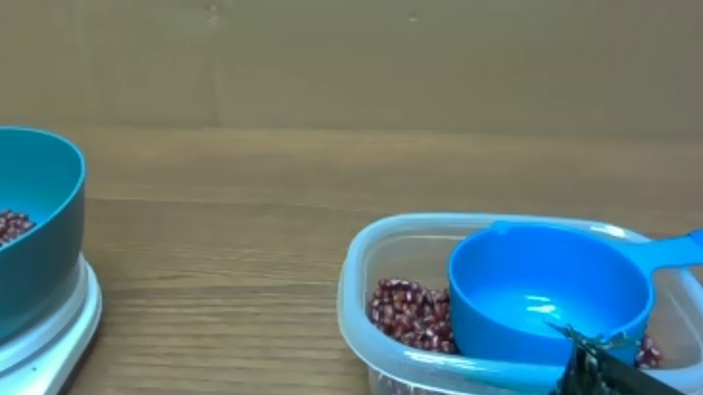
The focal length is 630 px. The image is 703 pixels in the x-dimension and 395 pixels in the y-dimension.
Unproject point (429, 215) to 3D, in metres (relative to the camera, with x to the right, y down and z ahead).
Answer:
(0.041, 0.009, 0.352)

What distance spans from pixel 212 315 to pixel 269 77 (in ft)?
0.977

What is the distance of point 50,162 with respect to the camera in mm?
363

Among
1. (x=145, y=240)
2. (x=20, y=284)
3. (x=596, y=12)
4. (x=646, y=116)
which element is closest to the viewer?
(x=20, y=284)

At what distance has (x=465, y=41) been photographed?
0.587m

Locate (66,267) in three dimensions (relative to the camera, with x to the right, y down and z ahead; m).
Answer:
(-0.152, 0.038, 0.317)

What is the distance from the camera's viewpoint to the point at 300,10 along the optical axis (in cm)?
57.9

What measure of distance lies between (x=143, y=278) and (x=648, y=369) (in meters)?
0.293

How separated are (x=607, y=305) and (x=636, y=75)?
345mm

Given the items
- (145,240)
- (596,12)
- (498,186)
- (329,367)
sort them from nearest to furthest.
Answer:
1. (329,367)
2. (145,240)
3. (498,186)
4. (596,12)

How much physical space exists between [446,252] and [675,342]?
0.110 m

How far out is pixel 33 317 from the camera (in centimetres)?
30.9

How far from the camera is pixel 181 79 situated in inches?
24.29

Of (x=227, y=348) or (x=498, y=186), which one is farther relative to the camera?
(x=498, y=186)

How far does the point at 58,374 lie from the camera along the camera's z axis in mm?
312

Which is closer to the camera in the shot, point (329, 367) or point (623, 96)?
point (329, 367)

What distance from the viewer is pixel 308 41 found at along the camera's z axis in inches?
23.32

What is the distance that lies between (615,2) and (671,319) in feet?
1.143

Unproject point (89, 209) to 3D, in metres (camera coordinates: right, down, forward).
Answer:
(-0.215, 0.011, 0.488)

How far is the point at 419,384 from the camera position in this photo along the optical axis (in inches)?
10.28

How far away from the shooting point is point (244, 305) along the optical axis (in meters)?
0.394

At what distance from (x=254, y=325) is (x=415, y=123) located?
316 mm

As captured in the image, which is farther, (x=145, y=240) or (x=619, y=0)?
(x=619, y=0)
